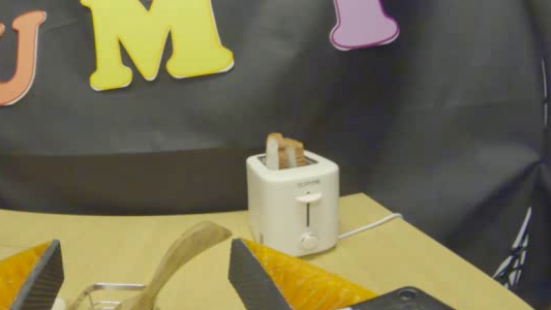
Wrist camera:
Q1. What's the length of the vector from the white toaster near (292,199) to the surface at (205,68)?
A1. approx. 382 mm

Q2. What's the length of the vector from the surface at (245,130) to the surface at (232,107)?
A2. approx. 61 mm

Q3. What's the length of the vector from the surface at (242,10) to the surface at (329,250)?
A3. approx. 553 mm

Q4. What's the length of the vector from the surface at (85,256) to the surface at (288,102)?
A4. approx. 527 mm

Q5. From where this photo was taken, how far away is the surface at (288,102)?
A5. approx. 703 mm

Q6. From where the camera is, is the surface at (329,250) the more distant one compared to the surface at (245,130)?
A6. no

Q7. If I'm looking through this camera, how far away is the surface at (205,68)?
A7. approx. 690 mm

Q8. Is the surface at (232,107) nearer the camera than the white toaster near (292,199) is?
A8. no

